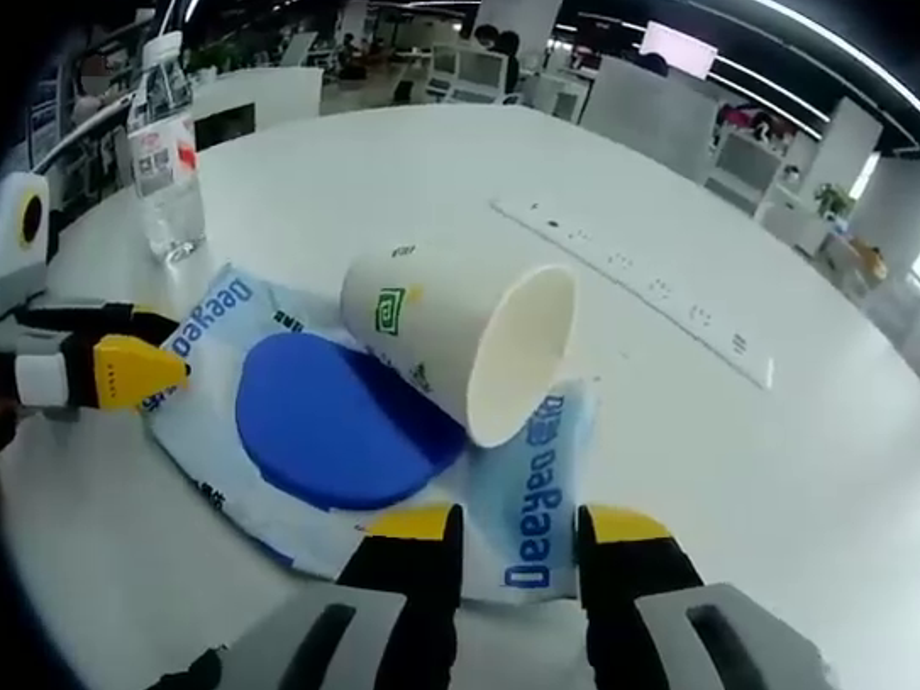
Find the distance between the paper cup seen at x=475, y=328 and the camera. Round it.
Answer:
I'd estimate 4 inches.
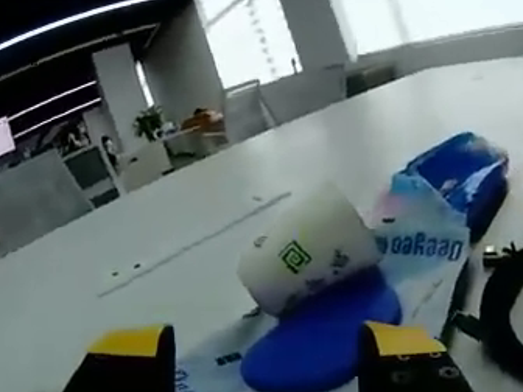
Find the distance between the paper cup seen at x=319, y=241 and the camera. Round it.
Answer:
I'd estimate 8 inches.
